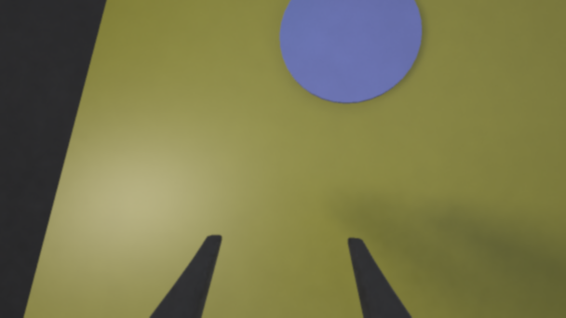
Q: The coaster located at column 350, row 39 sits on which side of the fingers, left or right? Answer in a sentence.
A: For alignment with the coaster located at column 350, row 39, the direction of travel is right.
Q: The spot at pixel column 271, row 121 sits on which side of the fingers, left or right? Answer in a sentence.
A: For alignment with the spot at pixel column 271, row 121, the direction of travel is left.
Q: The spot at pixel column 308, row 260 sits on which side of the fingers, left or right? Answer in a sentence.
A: For alignment with the spot at pixel column 308, row 260, the direction of travel is right.
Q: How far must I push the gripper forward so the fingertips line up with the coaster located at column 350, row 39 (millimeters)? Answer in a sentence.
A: The coaster located at column 350, row 39 lies ahead of the gripper tips, along the gripper axis, by 103 millimeters.
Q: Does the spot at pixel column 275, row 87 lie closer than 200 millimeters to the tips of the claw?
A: yes
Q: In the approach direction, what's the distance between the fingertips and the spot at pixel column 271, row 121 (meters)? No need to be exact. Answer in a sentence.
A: Looking down the gripper's axis, the fingertips are behind the spot at pixel column 271, row 121 by 0.09 meters.
